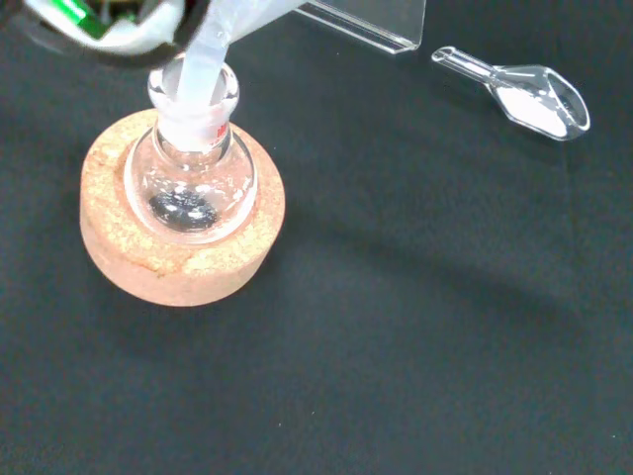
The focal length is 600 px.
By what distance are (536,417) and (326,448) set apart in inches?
4.16

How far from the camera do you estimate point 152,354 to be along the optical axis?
0.762 ft

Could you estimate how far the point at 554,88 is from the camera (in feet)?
1.218

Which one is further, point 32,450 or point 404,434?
point 404,434

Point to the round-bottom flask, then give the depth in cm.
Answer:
(191, 177), 22.0 cm

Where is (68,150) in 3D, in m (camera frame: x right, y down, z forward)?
(-0.107, -0.037, 0.259)

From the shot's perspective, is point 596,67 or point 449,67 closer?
point 449,67

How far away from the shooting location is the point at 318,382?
0.251 m

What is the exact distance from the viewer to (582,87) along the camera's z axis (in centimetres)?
41.8

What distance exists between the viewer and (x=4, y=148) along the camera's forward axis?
0.818ft

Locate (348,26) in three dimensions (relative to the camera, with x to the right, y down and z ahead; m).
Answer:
(0.017, -0.126, 0.361)

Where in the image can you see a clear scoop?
(521,92)

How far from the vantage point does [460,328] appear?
0.289m

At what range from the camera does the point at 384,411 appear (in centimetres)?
25.5

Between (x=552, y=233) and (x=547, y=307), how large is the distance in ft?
0.160

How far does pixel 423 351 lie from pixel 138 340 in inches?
4.92

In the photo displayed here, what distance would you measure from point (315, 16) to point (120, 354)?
0.745 ft

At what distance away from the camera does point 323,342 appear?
260 mm

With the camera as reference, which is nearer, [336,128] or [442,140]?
[336,128]
